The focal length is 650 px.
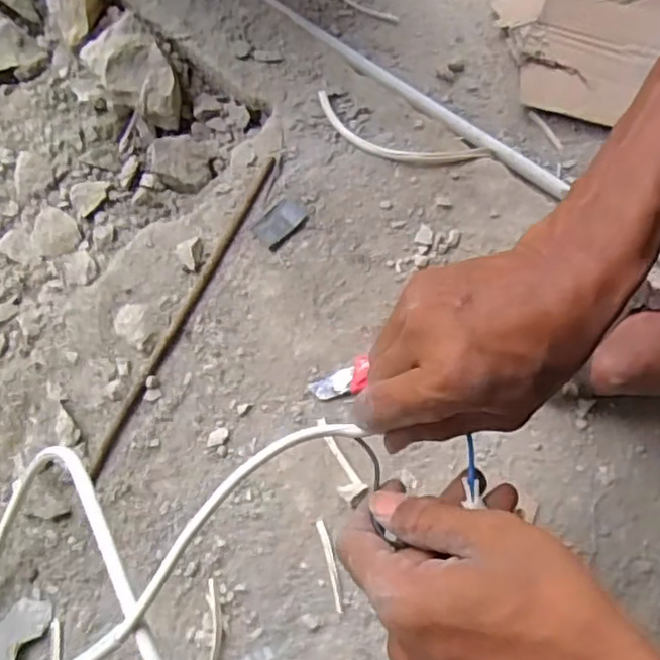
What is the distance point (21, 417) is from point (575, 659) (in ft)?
1.577

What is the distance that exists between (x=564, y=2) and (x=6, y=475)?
0.779 m

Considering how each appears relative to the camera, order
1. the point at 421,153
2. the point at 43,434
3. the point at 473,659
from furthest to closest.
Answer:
the point at 421,153, the point at 43,434, the point at 473,659

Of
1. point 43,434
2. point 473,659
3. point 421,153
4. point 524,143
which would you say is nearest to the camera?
point 473,659

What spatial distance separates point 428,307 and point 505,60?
575mm

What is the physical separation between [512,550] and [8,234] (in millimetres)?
562

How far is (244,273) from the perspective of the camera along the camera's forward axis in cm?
61.0

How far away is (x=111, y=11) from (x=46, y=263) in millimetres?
306

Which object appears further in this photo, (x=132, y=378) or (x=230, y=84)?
(x=230, y=84)

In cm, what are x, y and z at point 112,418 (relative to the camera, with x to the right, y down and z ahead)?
(-18.9, 7.7, 56.3)

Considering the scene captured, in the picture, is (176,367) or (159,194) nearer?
(176,367)

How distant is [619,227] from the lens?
315 mm

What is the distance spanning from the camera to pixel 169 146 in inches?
26.68

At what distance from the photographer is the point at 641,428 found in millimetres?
560

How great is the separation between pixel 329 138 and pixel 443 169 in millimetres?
120

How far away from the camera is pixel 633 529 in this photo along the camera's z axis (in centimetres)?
53.7

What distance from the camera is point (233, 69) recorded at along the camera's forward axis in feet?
2.278

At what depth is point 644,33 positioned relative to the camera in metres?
0.750

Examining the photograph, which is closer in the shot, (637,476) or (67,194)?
(637,476)

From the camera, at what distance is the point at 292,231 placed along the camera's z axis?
611 millimetres

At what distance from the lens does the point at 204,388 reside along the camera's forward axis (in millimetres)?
579

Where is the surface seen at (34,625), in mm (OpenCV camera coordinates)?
(-230, 230, 504)

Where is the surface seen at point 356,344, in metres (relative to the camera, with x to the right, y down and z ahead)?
(0.024, 0.013, 0.588)
